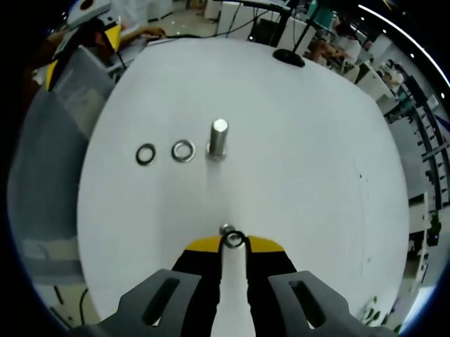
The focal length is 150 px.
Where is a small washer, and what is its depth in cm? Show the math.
Location: (181, 143)
Edge pixels: (171, 151), (195, 151)
Apparent span = 195 - 171 = 24 px
True span ≈ 3.4 cm
Depth = focal length * true span / apparent span = 150 * 3.4 / 24 = 21.2 cm
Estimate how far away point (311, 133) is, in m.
0.255
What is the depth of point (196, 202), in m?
0.186
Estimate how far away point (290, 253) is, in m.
0.181
